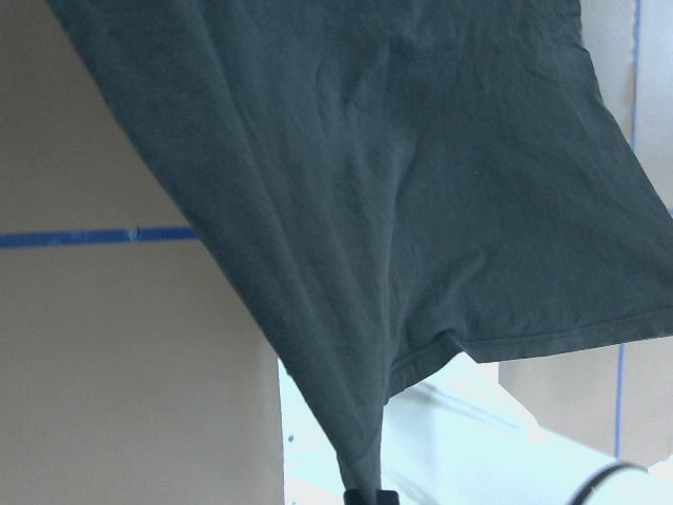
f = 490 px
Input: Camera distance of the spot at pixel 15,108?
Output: 30.9 cm
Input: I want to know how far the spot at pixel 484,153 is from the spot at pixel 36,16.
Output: 37.5 cm
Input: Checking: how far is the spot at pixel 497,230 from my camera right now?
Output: 46.8 cm
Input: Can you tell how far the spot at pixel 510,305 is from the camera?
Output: 45.5 cm
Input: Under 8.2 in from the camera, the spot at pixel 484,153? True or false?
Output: false
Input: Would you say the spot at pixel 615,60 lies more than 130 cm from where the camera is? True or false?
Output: false
